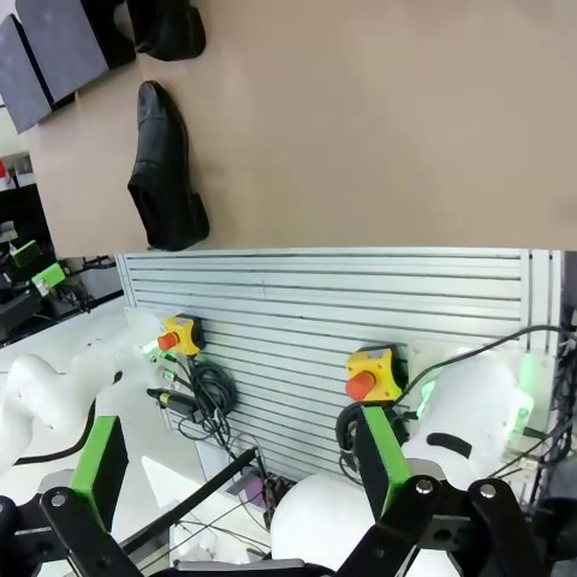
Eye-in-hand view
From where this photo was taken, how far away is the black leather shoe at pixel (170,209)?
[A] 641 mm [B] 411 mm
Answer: [A] 641 mm
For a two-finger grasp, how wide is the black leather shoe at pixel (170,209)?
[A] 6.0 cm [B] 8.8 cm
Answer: [B] 8.8 cm
